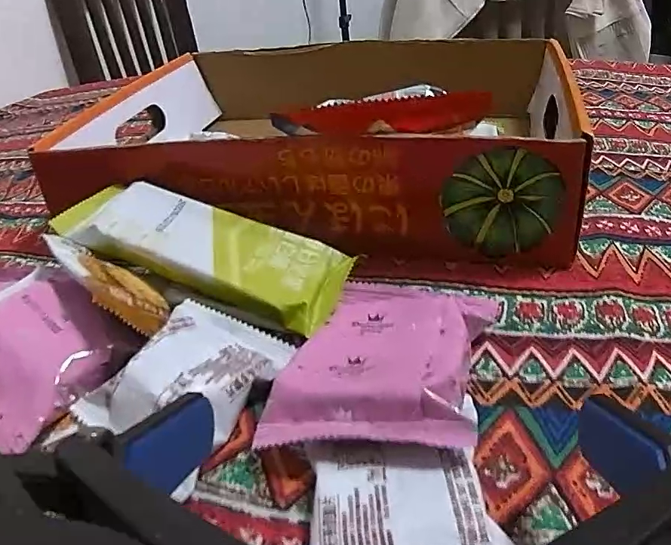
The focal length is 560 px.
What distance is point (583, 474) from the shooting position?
0.168m

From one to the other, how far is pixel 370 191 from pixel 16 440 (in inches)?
7.55

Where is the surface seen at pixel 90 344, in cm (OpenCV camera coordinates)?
(-10.2, 3.0, 21.7)

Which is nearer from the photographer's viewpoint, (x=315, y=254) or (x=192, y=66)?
(x=315, y=254)

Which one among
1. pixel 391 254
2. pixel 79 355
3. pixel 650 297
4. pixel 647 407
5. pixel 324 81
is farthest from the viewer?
pixel 324 81

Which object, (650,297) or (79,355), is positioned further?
(650,297)

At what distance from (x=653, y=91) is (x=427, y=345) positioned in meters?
0.457

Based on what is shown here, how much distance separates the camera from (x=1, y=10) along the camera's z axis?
2.401 ft

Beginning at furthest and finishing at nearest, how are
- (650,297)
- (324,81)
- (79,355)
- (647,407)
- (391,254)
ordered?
(324,81), (391,254), (650,297), (79,355), (647,407)

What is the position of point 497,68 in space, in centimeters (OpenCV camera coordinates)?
(12.9, -16.6, 42.0)

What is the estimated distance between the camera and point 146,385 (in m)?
0.193

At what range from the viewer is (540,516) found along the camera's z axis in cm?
15.9

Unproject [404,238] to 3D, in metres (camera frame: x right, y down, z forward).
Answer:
(0.034, -0.017, 0.277)

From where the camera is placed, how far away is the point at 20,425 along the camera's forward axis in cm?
18.8

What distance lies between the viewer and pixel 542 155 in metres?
0.231

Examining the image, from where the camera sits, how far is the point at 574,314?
0.234 meters

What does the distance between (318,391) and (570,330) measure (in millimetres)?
116

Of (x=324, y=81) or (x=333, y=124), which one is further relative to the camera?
(x=324, y=81)

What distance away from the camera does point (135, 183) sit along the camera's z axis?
0.931 ft

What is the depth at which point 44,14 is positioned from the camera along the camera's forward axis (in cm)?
82.2

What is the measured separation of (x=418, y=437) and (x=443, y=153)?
130mm

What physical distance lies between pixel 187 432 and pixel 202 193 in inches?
7.66

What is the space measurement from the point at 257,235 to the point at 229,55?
287mm
